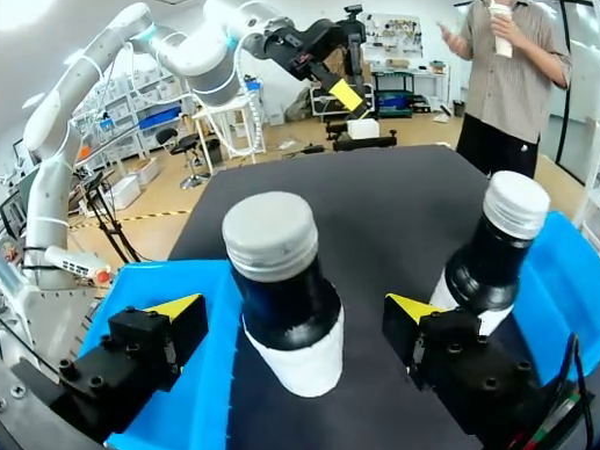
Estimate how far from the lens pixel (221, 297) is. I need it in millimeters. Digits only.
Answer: 221
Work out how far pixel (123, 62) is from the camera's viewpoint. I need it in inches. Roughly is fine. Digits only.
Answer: 111
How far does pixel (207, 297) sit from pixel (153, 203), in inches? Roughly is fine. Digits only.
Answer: 92
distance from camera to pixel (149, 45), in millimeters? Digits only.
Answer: 417
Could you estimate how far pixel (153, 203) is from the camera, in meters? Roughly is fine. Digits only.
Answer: 2.17
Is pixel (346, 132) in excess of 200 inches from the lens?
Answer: No
